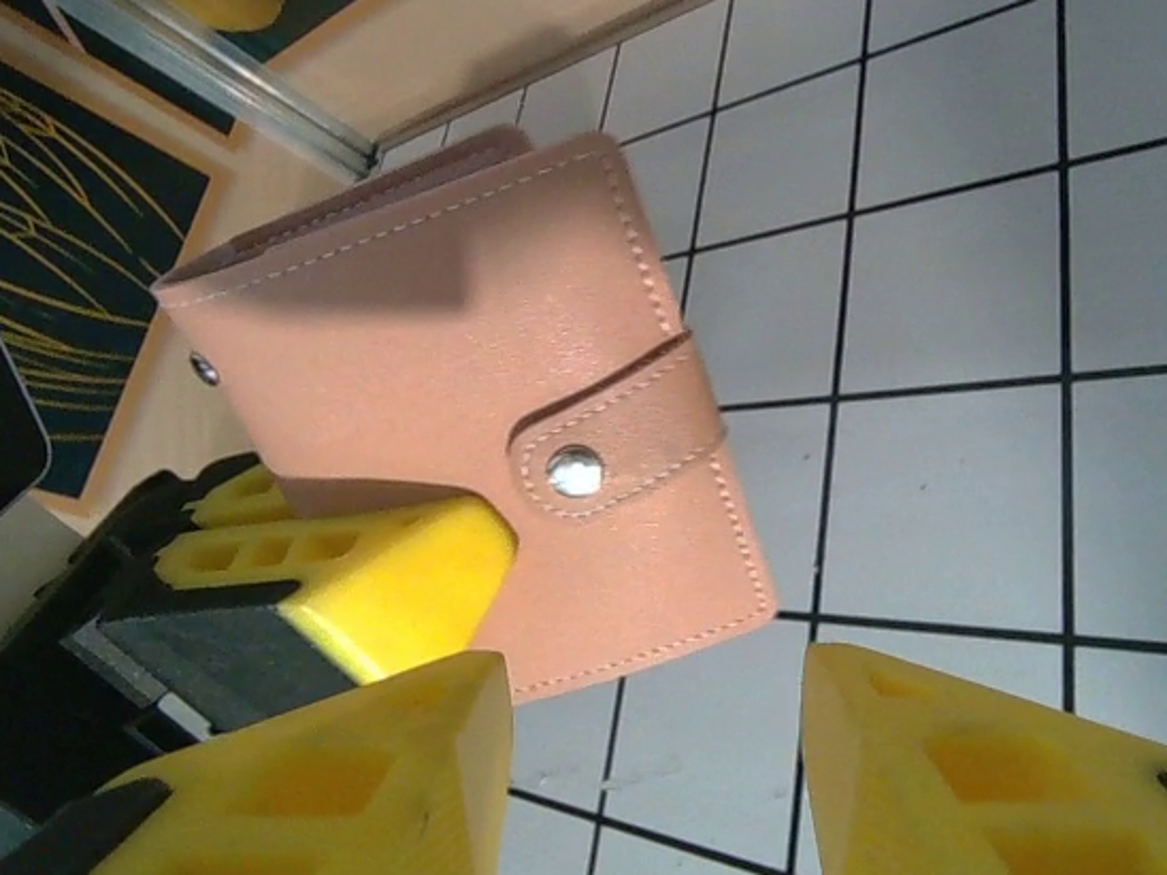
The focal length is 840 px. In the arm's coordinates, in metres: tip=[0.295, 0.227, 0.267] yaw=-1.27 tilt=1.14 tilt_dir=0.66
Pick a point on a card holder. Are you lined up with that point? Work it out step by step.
Card holder: pixel (461, 322)
Spot straight below the gripper: (1150, 820)
Offset right in the picture ≈ -0.032 m
Offset up in the picture ≈ 0.061 m
Picture right, in the arm's axes = (cos(yaw), sin(yaw)) = (cos(-1.27), sin(-1.27)) = (0.296, -0.955)
Picture up, in the arm's axes = (-sin(yaw), cos(yaw)) = (0.955, 0.296)
Move = offset right × picture right + offset up × picture up = -0.032 × (0.296, -0.955) + 0.061 × (0.955, 0.296) = (0.049, 0.049) m
Goal = tip + move = (0.295, 0.227) + (0.049, 0.049) = (0.344, 0.276) m
Length of the move = √(0.049² + 0.049²) = 0.069 m
Lined up (within 0.02 m)? 0.069 ≥ 0.02, so no
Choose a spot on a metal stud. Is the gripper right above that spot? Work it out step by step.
Metal stud: pixel (576, 469)
Spot straight below the gripper: (1150, 820)
Offset right in the picture ≈ -0.032 m
Offset up in the picture ≈ 0.046 m
Picture right, in the arm's axes = (cos(yaw), sin(yaw)) = (cos(-1.27), sin(-1.27)) = (0.296, -0.955)
Picture up, in the arm's axes = (-sin(yaw), cos(yaw)) = (0.955, 0.296)
Move = offset right × picture right + offset up × picture up = -0.032 × (0.296, -0.955) + 0.046 × (0.955, 0.296) = (0.034, 0.044) m
Goal = tip + move = (0.295, 0.227) + (0.034, 0.044) = (0.329, 0.271) m
Length of the move = √(0.034² + 0.044²) = 0.056 m
Lined up (within 0.02 m)? 0.056 ≥ 0.02, so no
